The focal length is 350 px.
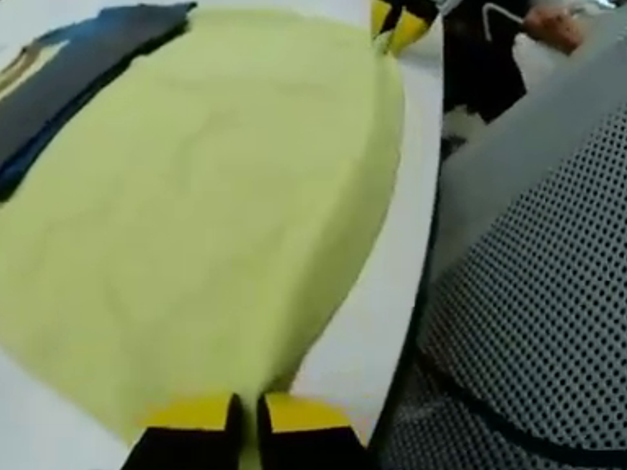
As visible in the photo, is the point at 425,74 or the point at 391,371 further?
the point at 425,74

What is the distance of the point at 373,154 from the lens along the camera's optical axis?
0.196 m

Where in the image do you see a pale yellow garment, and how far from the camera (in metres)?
(200, 204), 0.162 metres

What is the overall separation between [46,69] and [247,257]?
0.292 m

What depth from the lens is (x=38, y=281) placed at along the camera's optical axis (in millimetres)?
126

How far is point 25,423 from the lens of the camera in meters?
0.090

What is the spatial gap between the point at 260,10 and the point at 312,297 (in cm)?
31.5

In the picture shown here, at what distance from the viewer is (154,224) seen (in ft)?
0.502

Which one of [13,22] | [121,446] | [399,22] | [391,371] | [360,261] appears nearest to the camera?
[121,446]

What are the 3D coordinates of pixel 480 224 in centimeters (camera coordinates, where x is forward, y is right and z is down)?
(16.1, 8.5, -0.6)

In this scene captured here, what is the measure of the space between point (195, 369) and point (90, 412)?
48 mm

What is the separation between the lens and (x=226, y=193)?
0.168m

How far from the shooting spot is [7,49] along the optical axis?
0.282 metres

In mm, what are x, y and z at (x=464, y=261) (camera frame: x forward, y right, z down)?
(159, 75, 12)

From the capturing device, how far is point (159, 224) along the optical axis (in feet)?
0.503

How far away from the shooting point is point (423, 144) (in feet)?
0.691

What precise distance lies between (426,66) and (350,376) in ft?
0.894

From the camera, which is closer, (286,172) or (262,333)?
(262,333)
